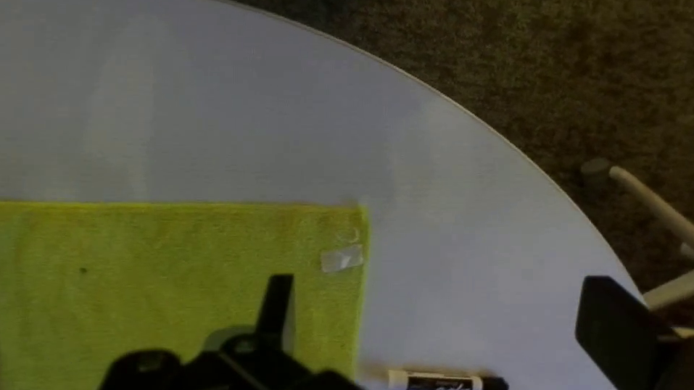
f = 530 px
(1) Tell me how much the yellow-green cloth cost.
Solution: I can't tell the cloth's price from a photo.
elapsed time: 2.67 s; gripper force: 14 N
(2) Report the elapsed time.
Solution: The elapsed time is 2.67 s.
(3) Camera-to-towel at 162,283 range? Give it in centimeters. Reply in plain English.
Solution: Roughly 45 cm.
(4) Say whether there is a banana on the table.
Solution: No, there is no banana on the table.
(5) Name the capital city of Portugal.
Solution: The capital of Portugal is Lisbon.
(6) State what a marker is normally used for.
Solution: A marker is normally used for writing or drawing.
